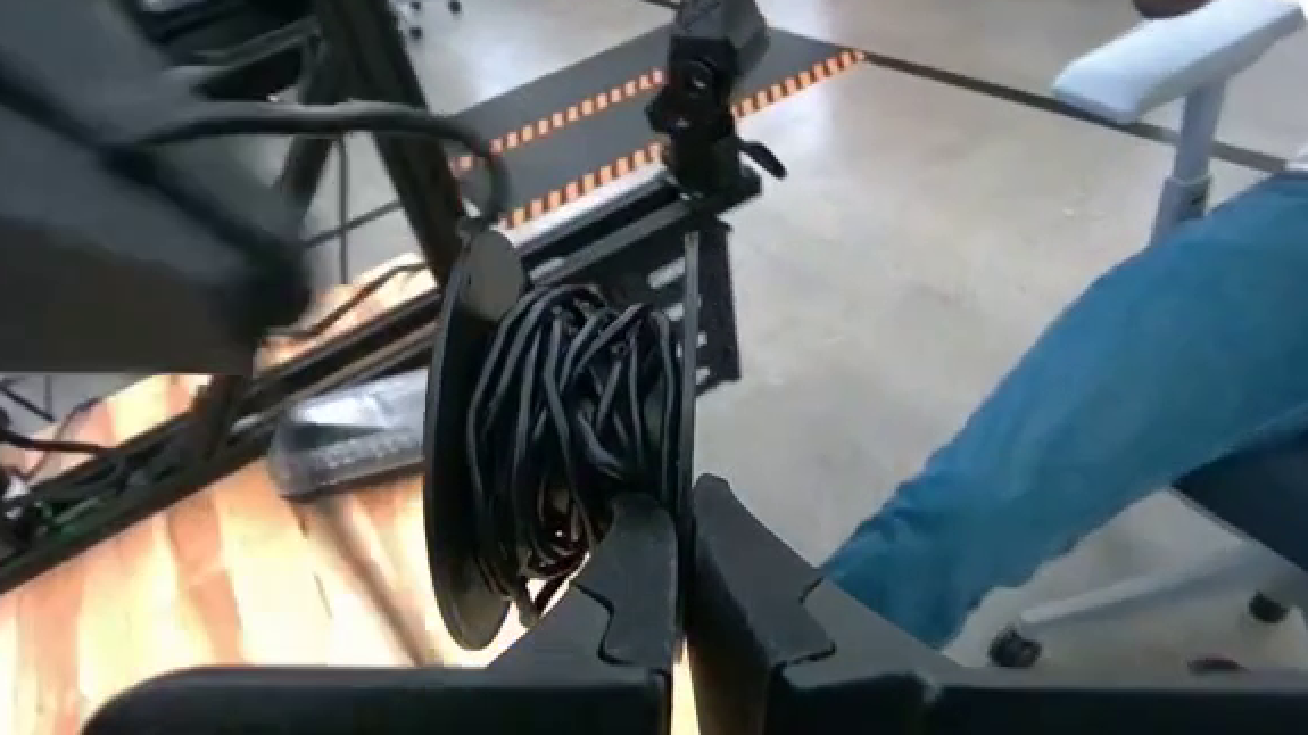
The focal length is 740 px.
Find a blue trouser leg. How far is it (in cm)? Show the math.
Position in the image: (1181, 365)
Edges: (1051, 327), (1150, 493)
Span in the image = √((1150 - 1051)² + (493 - 327)²) = 193 px
Physical span ≈ 17.3 cm
Distance = focal length · physical span / span in the image = 740 · 17.3 / 193 = 66.3 cm
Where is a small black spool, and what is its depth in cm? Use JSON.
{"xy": [487, 283], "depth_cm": 12.4}
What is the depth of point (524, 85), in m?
2.838
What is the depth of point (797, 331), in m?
1.602
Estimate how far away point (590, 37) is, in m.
3.118
